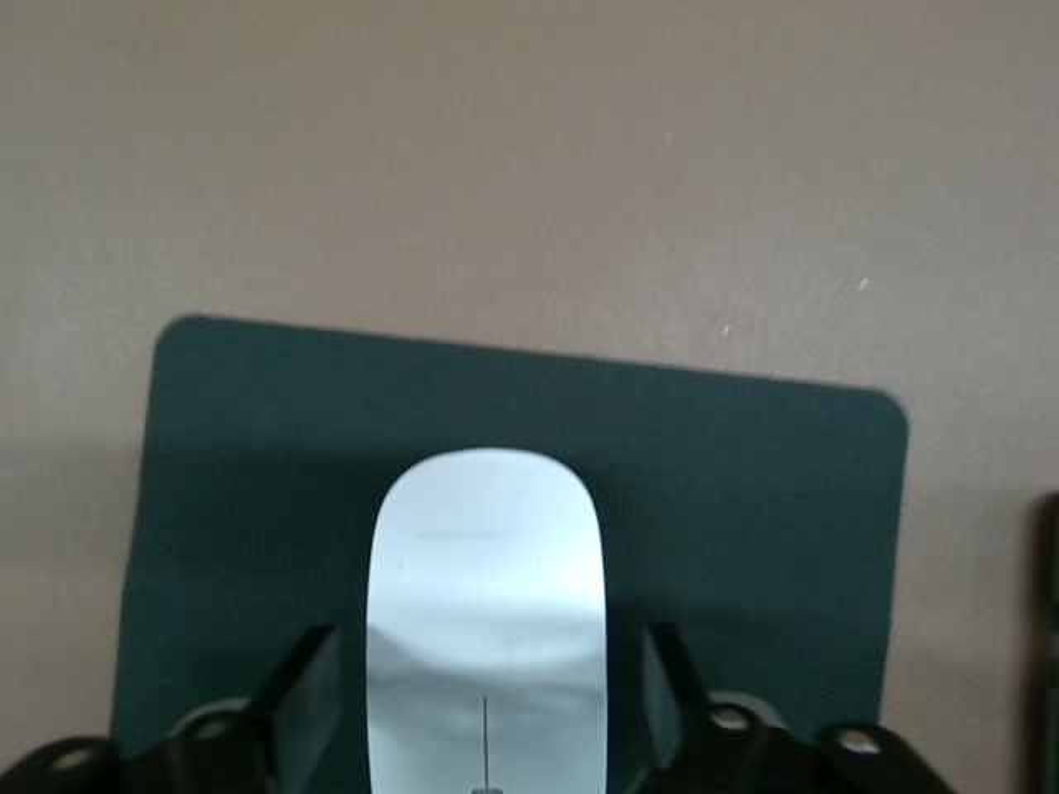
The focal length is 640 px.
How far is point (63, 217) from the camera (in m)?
0.171
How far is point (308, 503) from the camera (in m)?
0.171
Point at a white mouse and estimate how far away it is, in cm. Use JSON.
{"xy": [483, 597], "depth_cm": 15.1}
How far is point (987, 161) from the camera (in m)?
0.168
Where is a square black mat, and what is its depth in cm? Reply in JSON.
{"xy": [745, 498], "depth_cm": 17.0}
